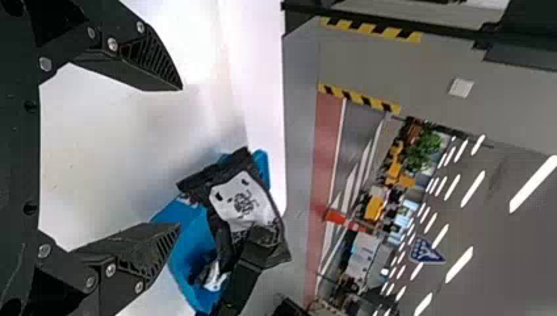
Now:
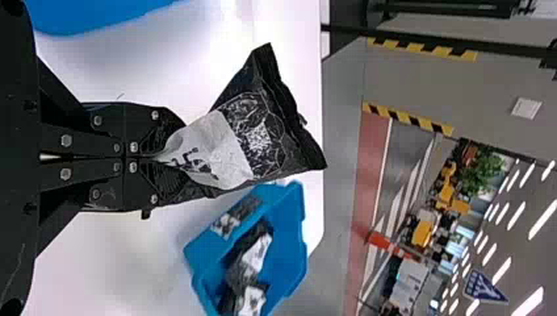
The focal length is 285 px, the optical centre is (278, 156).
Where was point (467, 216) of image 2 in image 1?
[412, 190]
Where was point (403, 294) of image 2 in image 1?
[358, 265]
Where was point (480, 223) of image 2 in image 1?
[422, 195]
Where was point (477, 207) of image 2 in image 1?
[420, 181]
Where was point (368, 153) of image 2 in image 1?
[324, 132]
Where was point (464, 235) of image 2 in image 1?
[409, 207]
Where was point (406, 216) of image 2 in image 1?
[359, 193]
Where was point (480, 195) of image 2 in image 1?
[423, 171]
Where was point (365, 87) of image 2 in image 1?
[320, 68]
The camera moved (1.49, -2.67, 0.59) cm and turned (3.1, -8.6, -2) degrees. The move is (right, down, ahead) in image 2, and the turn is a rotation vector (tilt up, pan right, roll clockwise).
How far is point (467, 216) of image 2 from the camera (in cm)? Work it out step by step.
Same point in image 1: (412, 190)
Lens distortion: small
Corrected for the turn = (412, 190) rotated by (-3.1, 8.6, 2) degrees = (468, 215)
Disparity in x = 468 − 467 = 1 px, too small to triangulate
Depth by eye ≈ 906.4 cm
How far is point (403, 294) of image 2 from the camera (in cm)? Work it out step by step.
Same point in image 1: (358, 265)
Lens distortion: small
Corrected for the turn = (358, 265) rotated by (-3.1, 8.6, 2) degrees = (405, 294)
Disparity in x = 405 − 403 = 2 px, too small to triangulate
Depth by eye ≈ 763.1 cm
